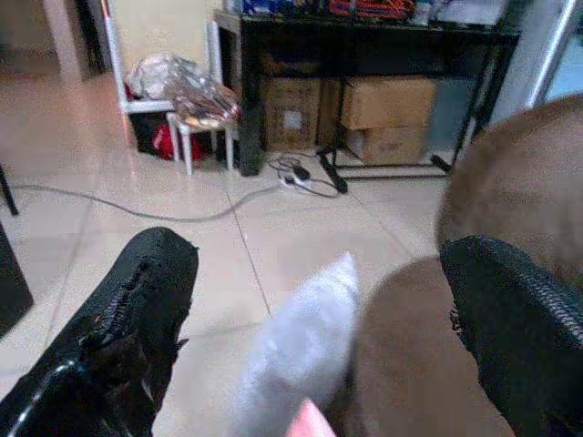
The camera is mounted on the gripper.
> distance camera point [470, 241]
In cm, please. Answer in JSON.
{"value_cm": 9.8}
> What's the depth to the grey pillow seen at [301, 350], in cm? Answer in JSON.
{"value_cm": 47.3}
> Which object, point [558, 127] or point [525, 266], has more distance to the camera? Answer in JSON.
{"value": "point [558, 127]"}
